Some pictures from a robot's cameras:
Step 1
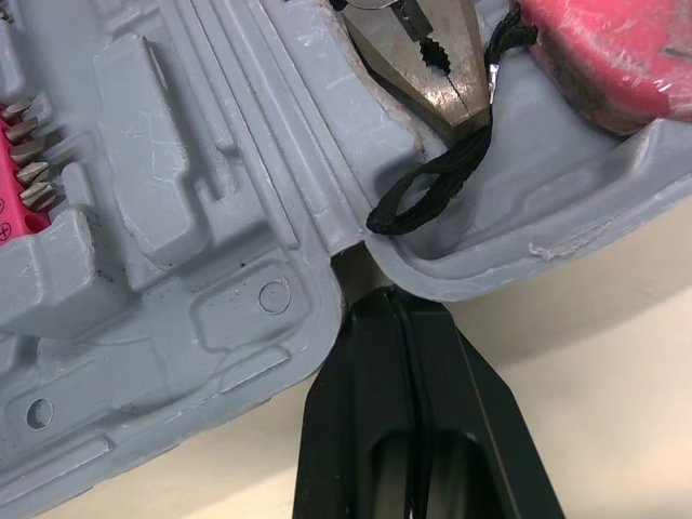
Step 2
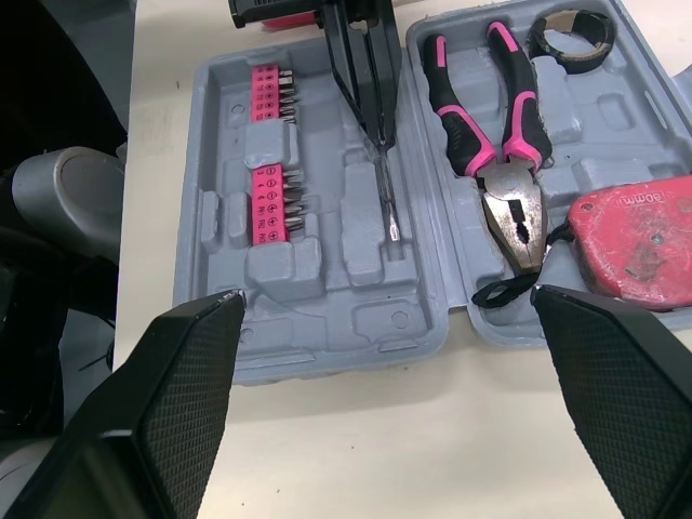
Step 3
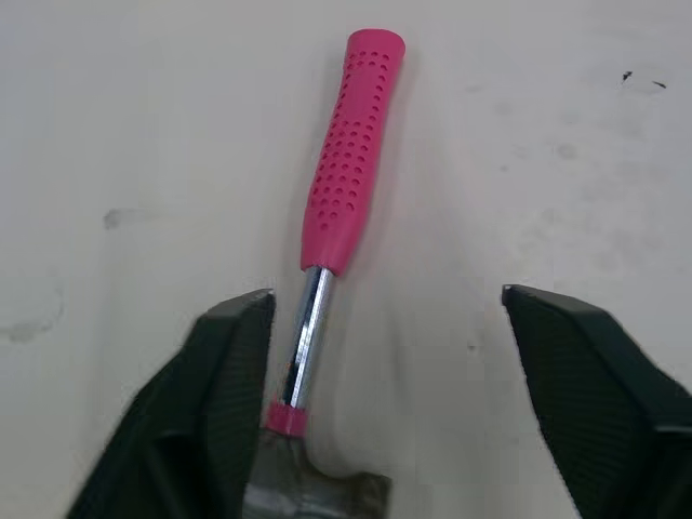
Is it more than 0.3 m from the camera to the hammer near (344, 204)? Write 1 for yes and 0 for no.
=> 0
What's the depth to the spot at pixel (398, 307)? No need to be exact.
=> 0.13 m
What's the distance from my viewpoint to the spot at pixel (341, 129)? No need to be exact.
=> 0.15 m
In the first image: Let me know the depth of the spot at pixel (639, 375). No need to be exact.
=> 0.09 m
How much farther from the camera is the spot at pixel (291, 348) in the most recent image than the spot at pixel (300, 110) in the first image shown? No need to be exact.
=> 0.03 m
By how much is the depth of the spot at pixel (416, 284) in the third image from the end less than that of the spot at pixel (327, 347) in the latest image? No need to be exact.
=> 0.05 m
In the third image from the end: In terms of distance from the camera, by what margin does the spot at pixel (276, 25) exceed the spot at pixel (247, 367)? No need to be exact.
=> 0.02 m
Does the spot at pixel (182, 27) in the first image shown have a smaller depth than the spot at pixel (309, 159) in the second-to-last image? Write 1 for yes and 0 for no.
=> 1
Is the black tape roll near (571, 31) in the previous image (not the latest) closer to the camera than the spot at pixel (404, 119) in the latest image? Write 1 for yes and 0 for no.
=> 0
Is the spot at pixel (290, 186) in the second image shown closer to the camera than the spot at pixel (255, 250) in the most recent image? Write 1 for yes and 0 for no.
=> 0
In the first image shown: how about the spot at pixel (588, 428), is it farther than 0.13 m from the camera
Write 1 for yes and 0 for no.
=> 0
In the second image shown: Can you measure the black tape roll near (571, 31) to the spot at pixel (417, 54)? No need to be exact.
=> 0.09 m
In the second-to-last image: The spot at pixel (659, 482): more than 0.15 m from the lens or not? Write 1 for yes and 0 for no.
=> 0
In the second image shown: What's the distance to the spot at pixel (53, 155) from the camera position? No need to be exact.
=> 0.31 m
